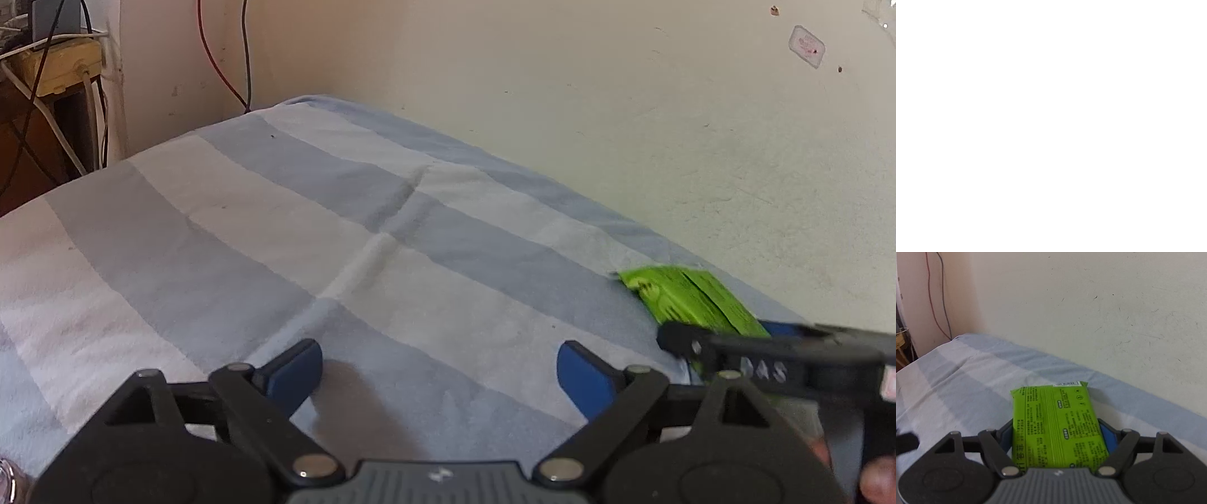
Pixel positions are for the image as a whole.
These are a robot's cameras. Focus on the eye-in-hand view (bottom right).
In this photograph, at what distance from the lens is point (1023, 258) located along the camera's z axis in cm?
19.1

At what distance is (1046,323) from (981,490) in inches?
8.66

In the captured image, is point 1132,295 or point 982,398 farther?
point 982,398

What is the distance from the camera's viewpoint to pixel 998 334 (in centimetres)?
31.0

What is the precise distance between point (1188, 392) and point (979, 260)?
1.322 feet

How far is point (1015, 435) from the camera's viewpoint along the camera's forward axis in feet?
0.347

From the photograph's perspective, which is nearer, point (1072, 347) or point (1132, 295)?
point (1132, 295)

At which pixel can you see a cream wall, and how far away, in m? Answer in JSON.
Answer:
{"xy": [1098, 310], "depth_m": 0.172}

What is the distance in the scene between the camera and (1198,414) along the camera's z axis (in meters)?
0.138

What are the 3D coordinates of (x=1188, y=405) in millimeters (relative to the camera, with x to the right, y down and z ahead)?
(166, 32, 146)

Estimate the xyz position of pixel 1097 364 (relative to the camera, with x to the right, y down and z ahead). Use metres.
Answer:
(0.060, -0.018, 0.208)

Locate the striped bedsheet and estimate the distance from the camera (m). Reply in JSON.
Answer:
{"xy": [955, 383], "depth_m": 0.202}

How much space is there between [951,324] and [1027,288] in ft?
1.214

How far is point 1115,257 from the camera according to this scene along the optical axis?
0.413 feet

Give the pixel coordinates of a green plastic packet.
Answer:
[1054,420]

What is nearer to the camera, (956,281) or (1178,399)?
(1178,399)

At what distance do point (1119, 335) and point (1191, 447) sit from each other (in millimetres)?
146

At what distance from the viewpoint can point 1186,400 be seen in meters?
0.146

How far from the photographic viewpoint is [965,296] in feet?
1.067

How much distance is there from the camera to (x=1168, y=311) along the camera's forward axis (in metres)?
0.123
